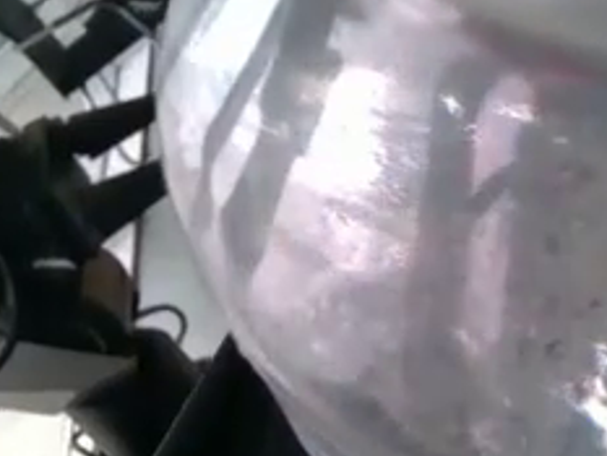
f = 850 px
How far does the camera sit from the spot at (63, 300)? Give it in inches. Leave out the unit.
22.5
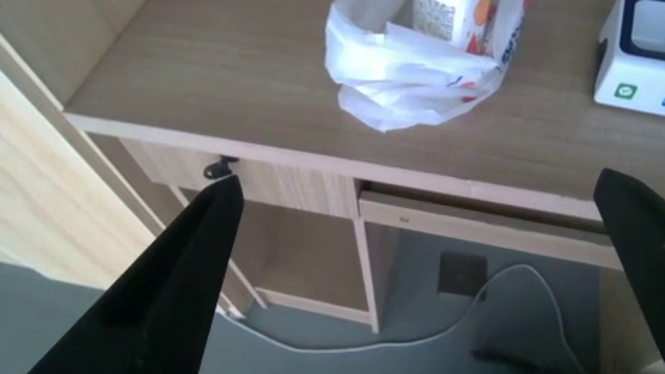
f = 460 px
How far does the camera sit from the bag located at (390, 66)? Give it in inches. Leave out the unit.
16.6
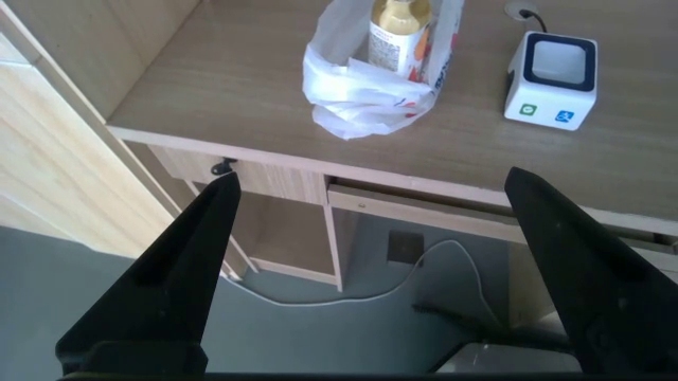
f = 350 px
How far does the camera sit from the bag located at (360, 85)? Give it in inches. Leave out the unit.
16.4
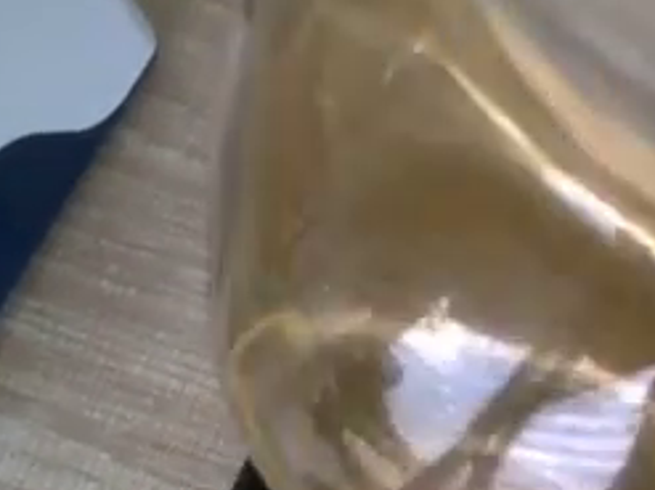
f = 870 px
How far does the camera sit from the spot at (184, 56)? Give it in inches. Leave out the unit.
8.1
